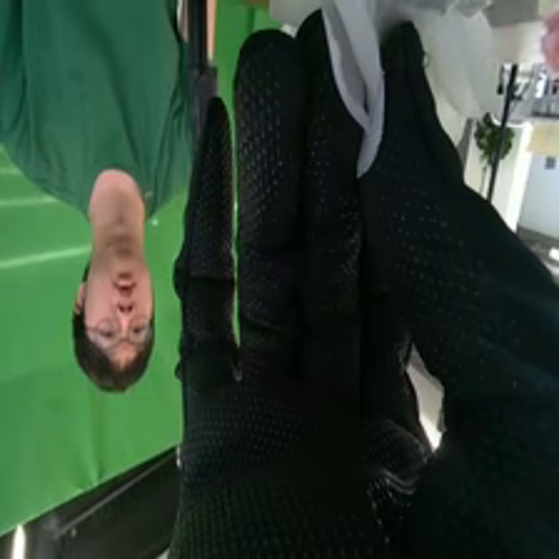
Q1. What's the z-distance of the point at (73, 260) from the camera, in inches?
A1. Somewhere near 38.3 inches.

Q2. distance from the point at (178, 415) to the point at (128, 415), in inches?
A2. About 8.7 inches.

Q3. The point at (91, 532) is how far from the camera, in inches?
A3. I'd say 81.5 inches.

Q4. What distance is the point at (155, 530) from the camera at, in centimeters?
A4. I'd estimate 214.1 centimeters.

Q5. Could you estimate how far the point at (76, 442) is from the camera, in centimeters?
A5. Depth: 112.5 centimeters.

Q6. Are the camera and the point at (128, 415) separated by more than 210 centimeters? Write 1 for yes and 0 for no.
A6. 0

